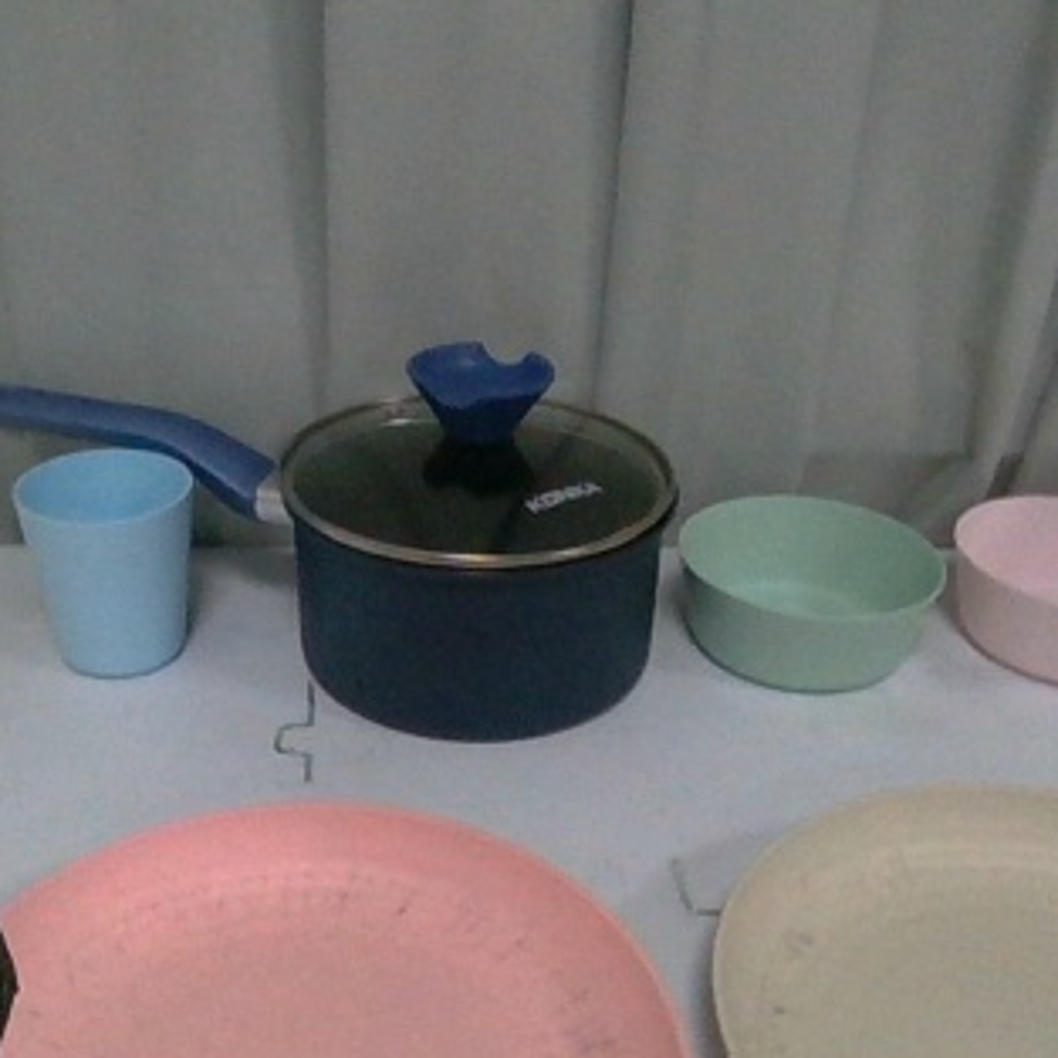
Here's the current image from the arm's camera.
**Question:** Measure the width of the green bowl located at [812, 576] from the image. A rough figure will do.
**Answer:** ~11 cm

